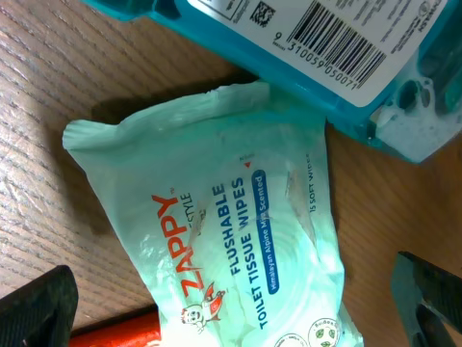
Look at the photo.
Suppose the image is rotated 180 degrees. Which of the pale green soft packet near (207, 174) or the blue mouthwash bottle near (402, 64) would end up nearer the bottom edge? -> The blue mouthwash bottle.
Would a block dropped immediately to the image-right of the blue mouthwash bottle near (402, 64) crowd the space between the blue mouthwash bottle near (402, 64) and the pale green soft packet near (207, 174)? -> No.
Turned a quarter turn counterclockwise, would the blue mouthwash bottle near (402, 64) sit above the pale green soft packet near (207, 174) in the picture? -> Yes.
If this photo were flipped upside down, would the blue mouthwash bottle near (402, 64) appear below the pale green soft packet near (207, 174)? -> Yes.
